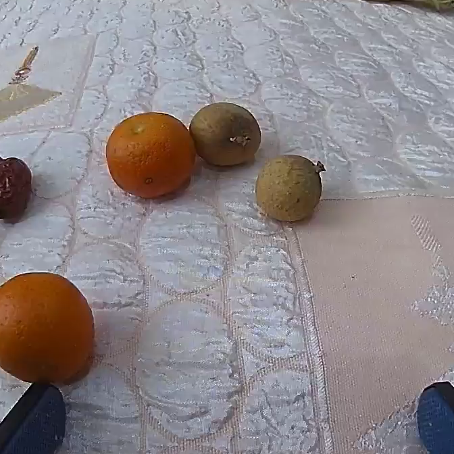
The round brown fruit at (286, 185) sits 5.4 in from the camera.
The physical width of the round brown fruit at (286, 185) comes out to 0.9 in.
